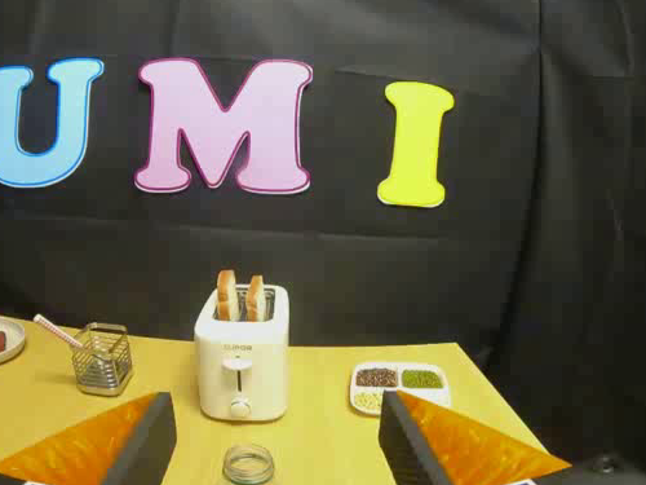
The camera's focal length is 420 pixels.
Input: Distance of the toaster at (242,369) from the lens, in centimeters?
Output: 48.6 cm
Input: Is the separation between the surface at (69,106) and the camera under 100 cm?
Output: Yes
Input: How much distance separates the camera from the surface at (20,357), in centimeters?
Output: 61.2 cm
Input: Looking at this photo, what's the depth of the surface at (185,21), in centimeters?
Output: 73.9 cm
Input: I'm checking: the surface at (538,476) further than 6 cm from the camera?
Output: Yes
